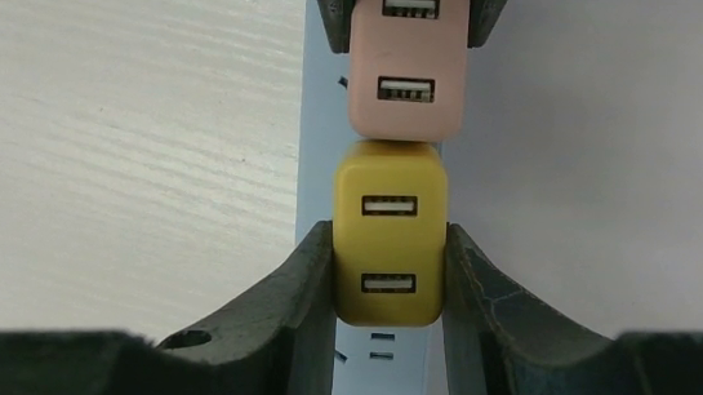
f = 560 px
If the fingers spread to 10 mm, is the yellow plug too wide for them?
Yep
Up or down in the image: which way must the yellow plug move to reach the light blue power strip?
Down
